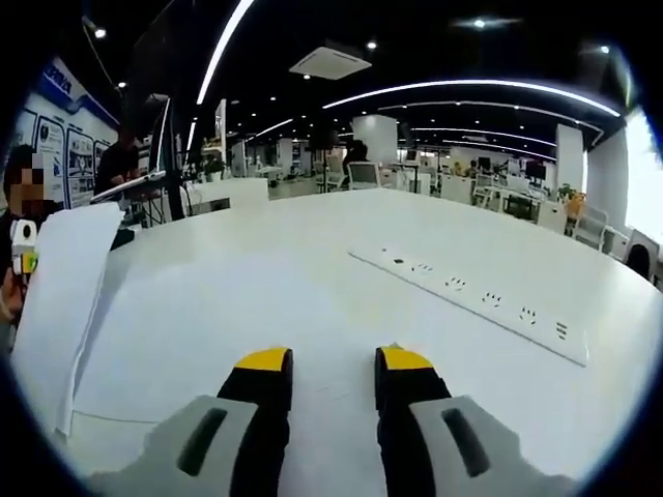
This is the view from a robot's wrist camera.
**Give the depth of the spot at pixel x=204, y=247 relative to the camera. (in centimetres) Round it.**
29

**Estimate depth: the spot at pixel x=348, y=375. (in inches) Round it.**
4

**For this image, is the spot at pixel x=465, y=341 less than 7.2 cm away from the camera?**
no

